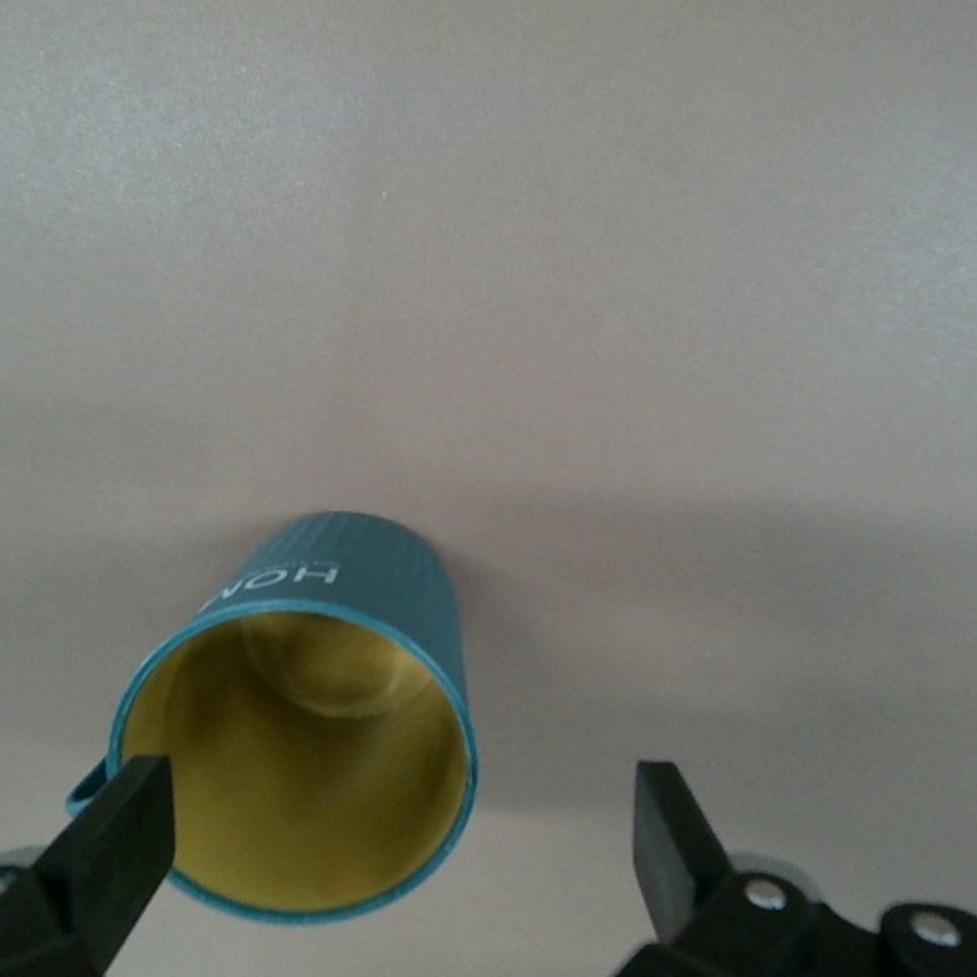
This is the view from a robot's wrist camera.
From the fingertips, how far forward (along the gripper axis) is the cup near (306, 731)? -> 0.096 metres or so.
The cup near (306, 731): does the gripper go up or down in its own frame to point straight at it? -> Move down.
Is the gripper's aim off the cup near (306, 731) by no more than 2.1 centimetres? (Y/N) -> N
